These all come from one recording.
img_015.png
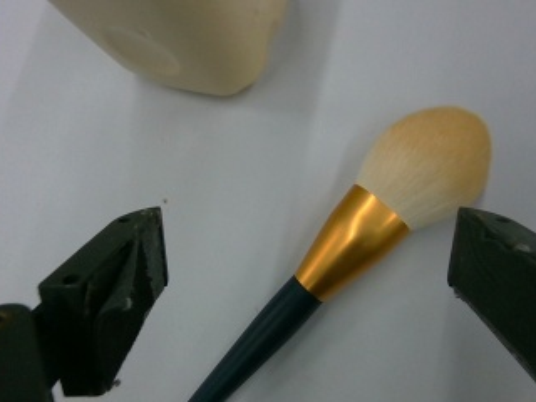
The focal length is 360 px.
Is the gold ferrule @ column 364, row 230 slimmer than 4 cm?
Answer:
Yes.
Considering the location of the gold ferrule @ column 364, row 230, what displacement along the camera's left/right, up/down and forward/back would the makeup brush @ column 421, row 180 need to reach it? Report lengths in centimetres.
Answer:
left by 2.0, down by 1.9 and forward by 0.6
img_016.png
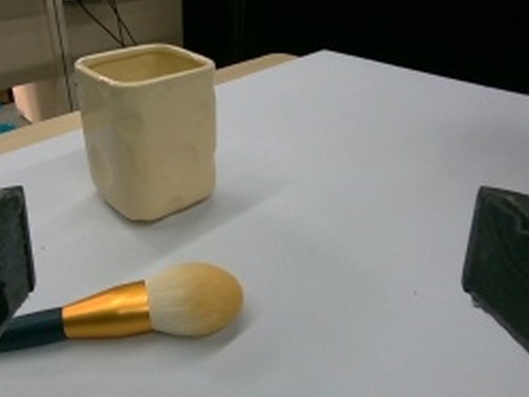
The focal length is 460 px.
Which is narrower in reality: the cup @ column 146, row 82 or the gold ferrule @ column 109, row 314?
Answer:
gold ferrule
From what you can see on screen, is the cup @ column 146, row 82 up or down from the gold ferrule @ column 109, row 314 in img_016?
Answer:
up
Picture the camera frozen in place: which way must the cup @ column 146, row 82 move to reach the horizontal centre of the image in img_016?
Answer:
right
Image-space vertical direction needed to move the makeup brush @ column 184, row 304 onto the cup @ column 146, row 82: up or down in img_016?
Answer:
up
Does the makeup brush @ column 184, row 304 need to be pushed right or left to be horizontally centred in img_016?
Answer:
right
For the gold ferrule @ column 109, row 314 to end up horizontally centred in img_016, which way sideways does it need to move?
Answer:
right
